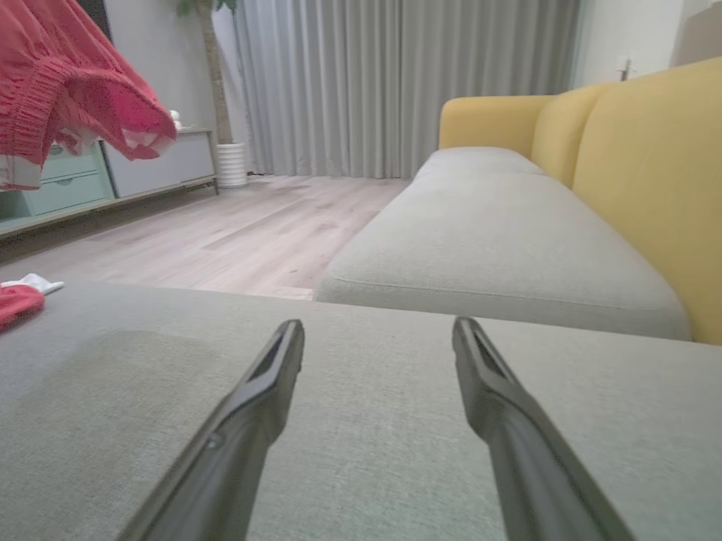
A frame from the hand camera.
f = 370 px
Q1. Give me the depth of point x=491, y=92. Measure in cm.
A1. 321.5

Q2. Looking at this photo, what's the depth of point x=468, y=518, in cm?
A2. 17.0

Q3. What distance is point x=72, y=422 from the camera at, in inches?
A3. 9.5

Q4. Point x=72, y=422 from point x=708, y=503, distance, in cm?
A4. 38.2

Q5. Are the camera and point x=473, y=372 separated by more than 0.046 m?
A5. yes

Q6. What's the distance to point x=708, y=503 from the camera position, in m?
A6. 0.170

